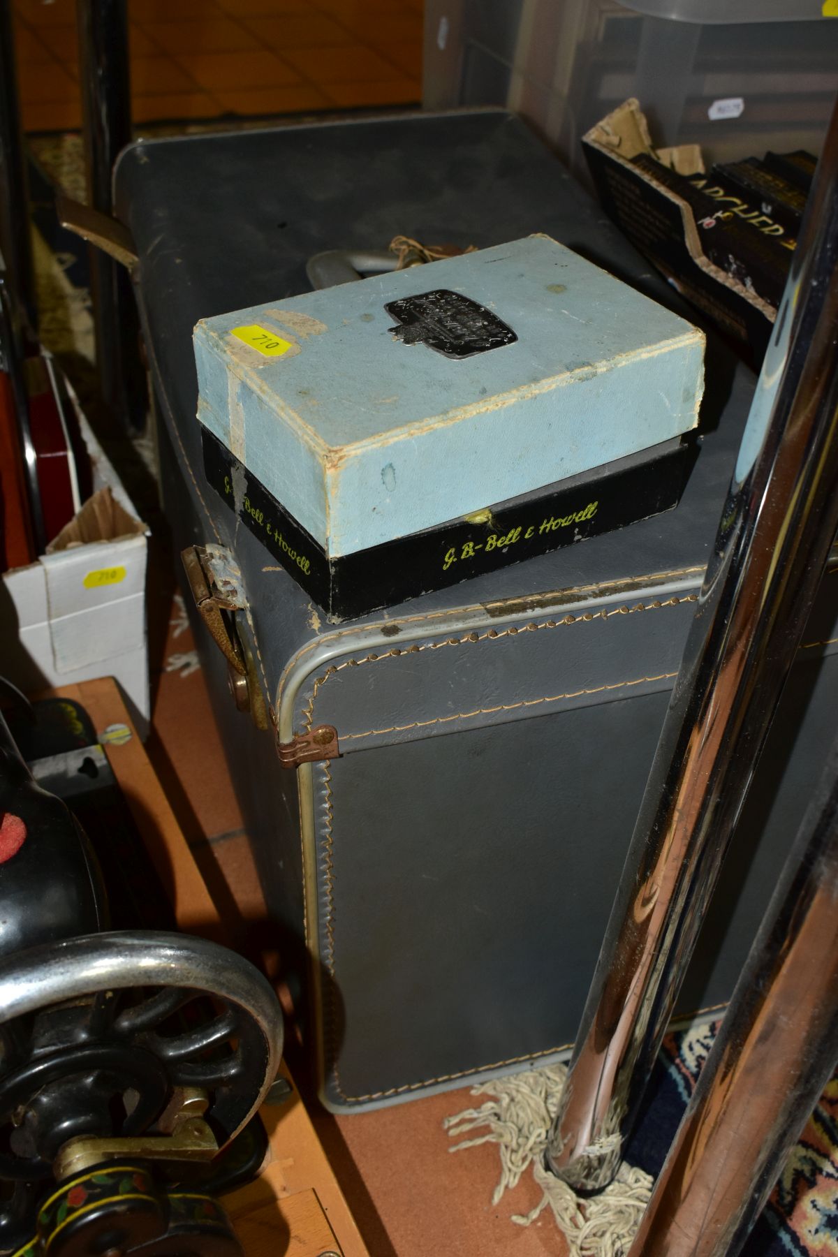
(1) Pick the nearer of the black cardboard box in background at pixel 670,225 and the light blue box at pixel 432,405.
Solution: The light blue box.
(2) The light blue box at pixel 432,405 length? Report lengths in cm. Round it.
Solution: 21 cm.
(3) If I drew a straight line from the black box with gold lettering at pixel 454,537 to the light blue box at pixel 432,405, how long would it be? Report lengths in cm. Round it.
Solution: 6 cm.
